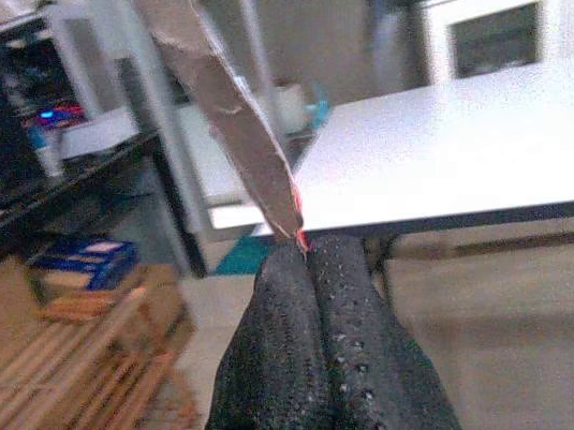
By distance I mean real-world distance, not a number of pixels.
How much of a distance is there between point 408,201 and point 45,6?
1.21 metres

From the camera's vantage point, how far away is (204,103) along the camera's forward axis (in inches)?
3.83

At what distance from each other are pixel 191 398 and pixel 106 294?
357 mm

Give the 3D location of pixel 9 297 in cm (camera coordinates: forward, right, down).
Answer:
(95.9, -63.0, 18.8)

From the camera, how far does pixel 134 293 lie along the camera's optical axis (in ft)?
3.15

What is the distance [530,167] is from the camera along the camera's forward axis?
51.0cm

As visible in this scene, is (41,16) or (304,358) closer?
(304,358)

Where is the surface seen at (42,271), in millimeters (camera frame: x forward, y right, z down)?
(1125, -647, 151)

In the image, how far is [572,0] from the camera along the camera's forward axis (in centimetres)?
126.3

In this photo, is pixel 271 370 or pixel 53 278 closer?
pixel 271 370

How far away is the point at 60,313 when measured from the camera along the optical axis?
3.041 ft

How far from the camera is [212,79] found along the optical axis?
9.4 cm

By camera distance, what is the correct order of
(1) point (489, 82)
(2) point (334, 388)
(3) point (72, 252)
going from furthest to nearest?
(3) point (72, 252), (1) point (489, 82), (2) point (334, 388)

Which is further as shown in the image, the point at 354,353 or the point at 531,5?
the point at 531,5

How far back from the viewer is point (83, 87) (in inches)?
50.37

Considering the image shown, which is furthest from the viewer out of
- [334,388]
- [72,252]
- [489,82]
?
[72,252]

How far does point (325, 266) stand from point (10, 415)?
82.9cm

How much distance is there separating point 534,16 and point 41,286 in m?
1.55

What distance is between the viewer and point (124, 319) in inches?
35.19

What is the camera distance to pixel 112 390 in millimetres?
983

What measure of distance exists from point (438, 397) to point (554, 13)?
1.54 metres

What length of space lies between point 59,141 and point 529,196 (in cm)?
131.8

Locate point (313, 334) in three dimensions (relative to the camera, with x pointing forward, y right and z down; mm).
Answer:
(66, 4, 18)
